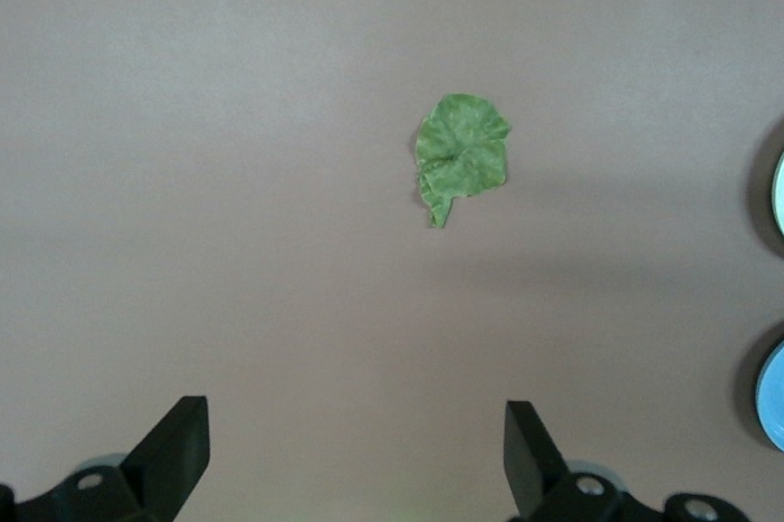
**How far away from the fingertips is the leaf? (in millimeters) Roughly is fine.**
428 millimetres

